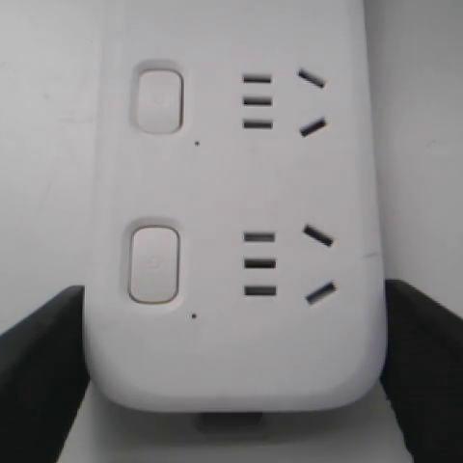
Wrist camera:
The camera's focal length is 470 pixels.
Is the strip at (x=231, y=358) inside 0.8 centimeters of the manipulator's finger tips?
no

